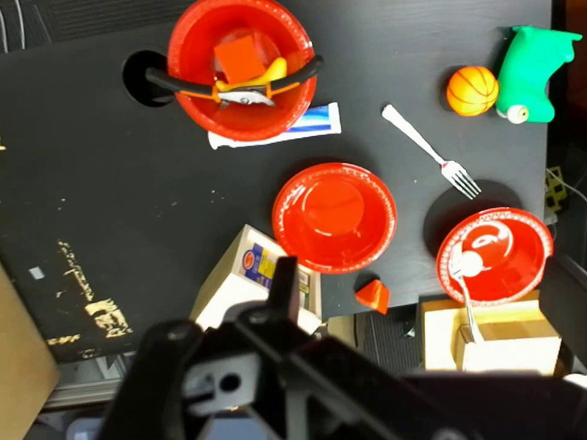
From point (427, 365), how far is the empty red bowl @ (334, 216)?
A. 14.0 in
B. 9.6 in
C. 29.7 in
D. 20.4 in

A. 14.0 in

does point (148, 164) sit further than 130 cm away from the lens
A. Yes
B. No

B. No

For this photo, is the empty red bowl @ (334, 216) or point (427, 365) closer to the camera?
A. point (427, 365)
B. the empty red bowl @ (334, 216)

B. the empty red bowl @ (334, 216)

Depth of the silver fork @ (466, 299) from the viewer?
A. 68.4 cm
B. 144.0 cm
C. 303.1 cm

A. 68.4 cm

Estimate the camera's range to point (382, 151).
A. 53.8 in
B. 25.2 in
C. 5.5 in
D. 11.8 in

B. 25.2 in

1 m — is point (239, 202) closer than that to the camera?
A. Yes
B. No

A. Yes

